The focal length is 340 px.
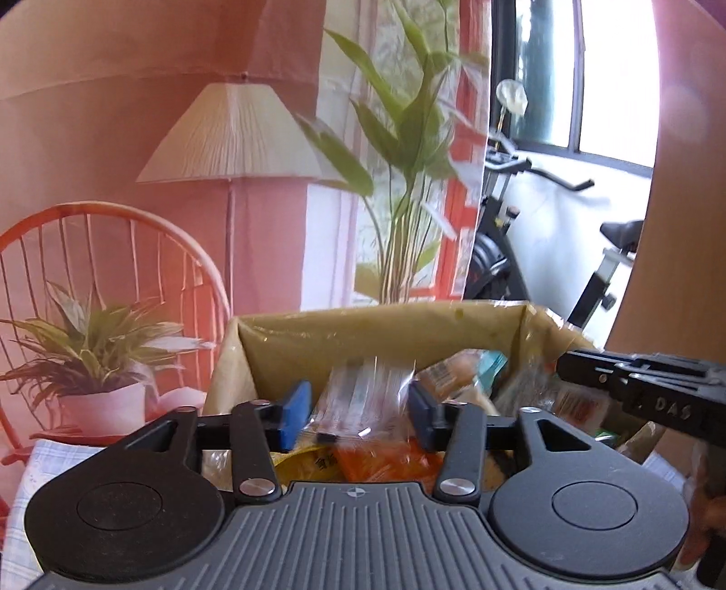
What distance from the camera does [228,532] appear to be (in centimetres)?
4.6

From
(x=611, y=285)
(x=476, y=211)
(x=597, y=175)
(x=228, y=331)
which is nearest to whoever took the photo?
(x=228, y=331)

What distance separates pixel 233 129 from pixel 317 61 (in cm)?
14.5

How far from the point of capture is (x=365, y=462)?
224 millimetres

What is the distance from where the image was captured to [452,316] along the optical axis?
298 mm

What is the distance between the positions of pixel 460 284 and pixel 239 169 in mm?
511

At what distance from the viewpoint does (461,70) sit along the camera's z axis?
1.578 feet

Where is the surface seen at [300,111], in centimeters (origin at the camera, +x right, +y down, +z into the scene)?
(-6.9, -24.5, 37.6)

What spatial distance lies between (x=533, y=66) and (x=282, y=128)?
175.3 centimetres

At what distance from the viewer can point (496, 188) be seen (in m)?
1.213

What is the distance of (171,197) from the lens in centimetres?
33.3

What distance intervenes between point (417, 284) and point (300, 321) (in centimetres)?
38.2

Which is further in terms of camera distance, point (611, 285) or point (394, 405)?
point (611, 285)

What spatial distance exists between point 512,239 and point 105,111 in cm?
157.7

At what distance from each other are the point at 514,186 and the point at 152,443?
1.558 m

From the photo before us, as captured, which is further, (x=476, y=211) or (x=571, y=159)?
(x=571, y=159)

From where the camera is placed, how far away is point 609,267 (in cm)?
76.4

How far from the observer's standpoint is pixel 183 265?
0.376 m

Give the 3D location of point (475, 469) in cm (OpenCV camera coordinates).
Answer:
(2.6, 3.6, 6.5)

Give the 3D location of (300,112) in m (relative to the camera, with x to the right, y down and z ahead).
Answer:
(-0.069, -0.245, 0.376)

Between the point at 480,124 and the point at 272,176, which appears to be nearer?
the point at 272,176

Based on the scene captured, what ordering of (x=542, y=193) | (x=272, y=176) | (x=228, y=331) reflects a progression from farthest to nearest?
(x=542, y=193), (x=272, y=176), (x=228, y=331)

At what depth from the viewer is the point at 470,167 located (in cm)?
58.7
